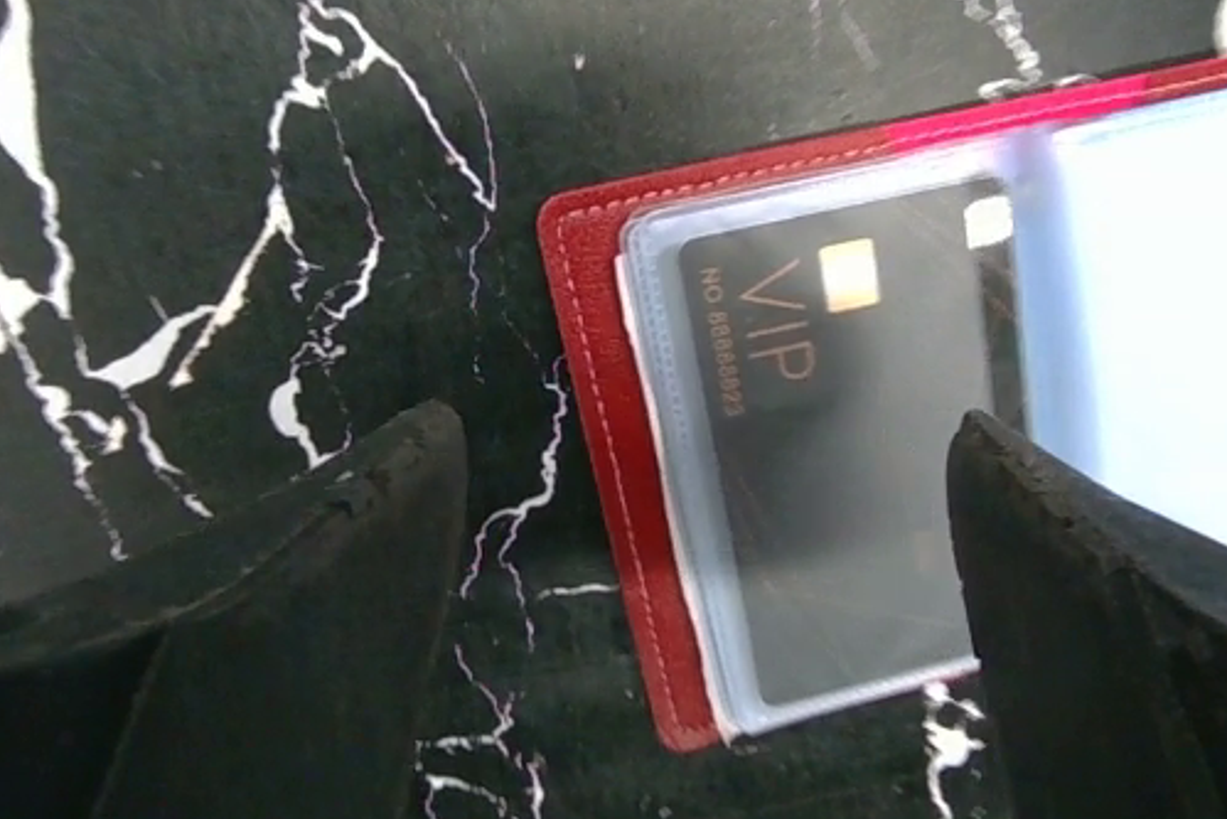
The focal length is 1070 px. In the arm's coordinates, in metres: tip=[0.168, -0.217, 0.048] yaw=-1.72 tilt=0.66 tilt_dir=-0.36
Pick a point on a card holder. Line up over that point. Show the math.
Card holder: pixel (942, 234)
Where the gripper would land: (682, 386)
Error right in the picture ≈ 0.042 m
Error up in the picture ≈ 0.024 m
Picture right, in the arm's axes = (cos(yaw), sin(yaw)) = (cos(-1.72), sin(-1.72)) = (-0.149, -0.989)
Picture up, in the arm's axes = (-sin(yaw), cos(yaw)) = (0.989, -0.149)
Move = error right × picture right + error up × picture up = 0.042 × (-0.149, -0.989) + 0.024 × (0.989, -0.149) = (0.017, -0.045) m
New position = tip + move = (0.168, -0.217) + (0.017, -0.045) = (0.185, -0.262) m
Length of the move = √(0.017² + (-0.045)²) = 0.048 m
Lined up to begin with (within 0.02 m)? 0.048 ≥ 0.02, so no
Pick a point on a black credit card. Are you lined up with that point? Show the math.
Black credit card: pixel (849, 301)
Where the gripper would land: (682, 386)
Error right in the picture ≈ 0.027 m
Error up in the picture ≈ 0.013 m
Picture right, in the arm's axes = (cos(yaw), sin(yaw)) = (cos(-1.72), sin(-1.72)) = (-0.149, -0.989)
Picture up, in the arm's axes = (-sin(yaw), cos(yaw)) = (0.989, -0.149)
Move = error right × picture right + error up × picture up = 0.027 × (-0.149, -0.989) + 0.013 × (0.989, -0.149) = (0.009, -0.029) m
New position = tip + move = (0.168, -0.217) + (0.009, -0.029) = (0.177, -0.246) m
Length of the move = √(0.009² + (-0.029)²) = 0.030 m
Lined up (within 0.02 m)? 0.030 ≥ 0.02, so no
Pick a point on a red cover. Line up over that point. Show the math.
Red cover: pixel (581, 222)
Where the gripper would land: (682, 386)
Error right in the picture ≈ -0.015 m
Error up in the picture ≈ 0.026 m
Picture right, in the arm's axes = (cos(yaw), sin(yaw)) = (cos(-1.72), sin(-1.72)) = (-0.149, -0.989)
Picture up, in the arm's axes = (-sin(yaw), cos(yaw)) = (0.989, -0.149)
Move = error right × picture right + error up × picture up = -0.015 × (-0.149, -0.989) + 0.026 × (0.989, -0.149) = (0.028, 0.011) m
New position = tip + move = (0.168, -0.217) + (0.028, 0.011) = (0.196, -0.206) m
Length of the move = √(0.028² + 0.011²) = 0.030 m
Lined up to begin with (within 0.02 m)? 0.030 ≥ 0.02, so no
